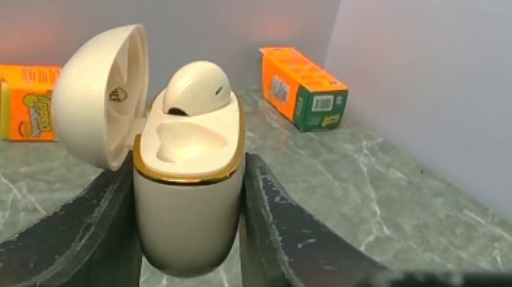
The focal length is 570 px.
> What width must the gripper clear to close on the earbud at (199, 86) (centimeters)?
Close to 1.5 centimeters.
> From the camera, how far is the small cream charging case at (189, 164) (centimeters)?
I'd estimate 11.4 centimeters.
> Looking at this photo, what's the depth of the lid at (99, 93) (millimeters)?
Its depth is about 111 millimeters.
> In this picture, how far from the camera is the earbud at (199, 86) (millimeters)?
About 134 millimeters.
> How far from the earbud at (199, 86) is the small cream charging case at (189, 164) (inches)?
Around 1.0 inches, point to point.
